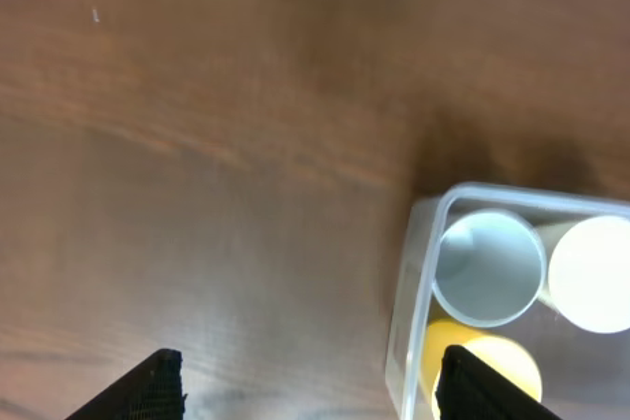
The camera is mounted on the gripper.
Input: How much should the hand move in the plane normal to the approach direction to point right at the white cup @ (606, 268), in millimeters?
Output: The gripper should go 208 millimeters to the right and 94 millimeters down.
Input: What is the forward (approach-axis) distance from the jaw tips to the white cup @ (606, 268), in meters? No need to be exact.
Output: Roughly 0.18 meters ahead of the tips.
